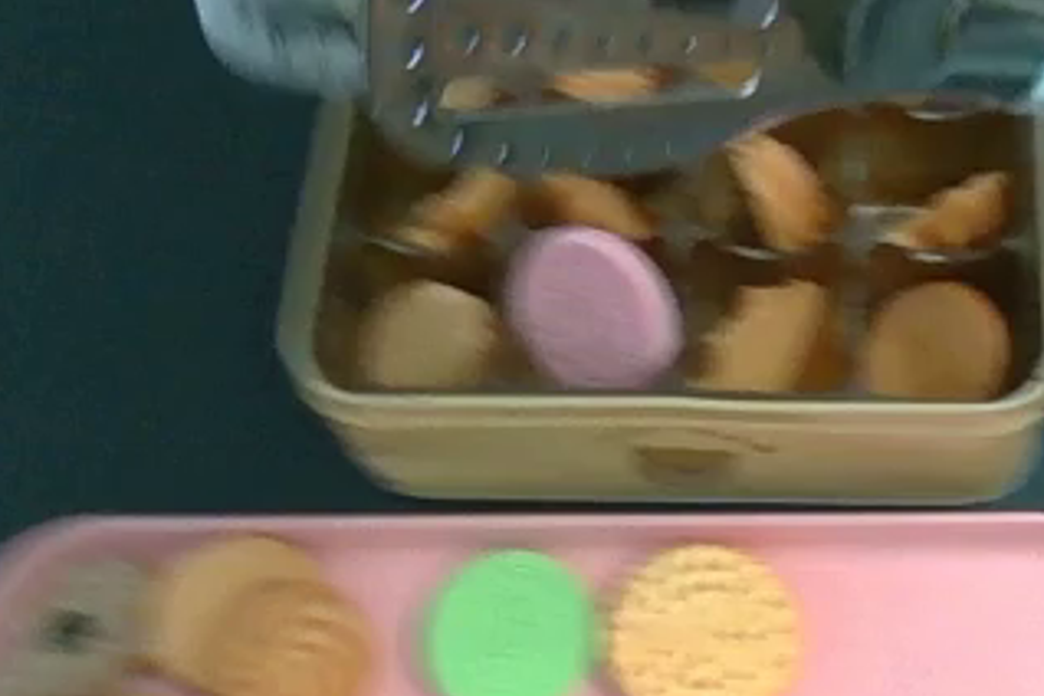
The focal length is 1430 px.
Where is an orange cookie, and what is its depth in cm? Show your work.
Position in the image: (293, 648)
Endpoints: (215, 664), (372, 664)
Apparent size = 372 - 215 = 157 px
Real size ~ 3.7 cm
Distance from the camera = focal length * real size / apparent size = 1430 * 3.7 / 157 = 33.7 cm
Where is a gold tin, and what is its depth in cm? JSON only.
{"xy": [507, 438], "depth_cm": 34.4}
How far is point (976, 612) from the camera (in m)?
0.358
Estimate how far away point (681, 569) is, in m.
0.355
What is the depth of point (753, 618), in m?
0.349
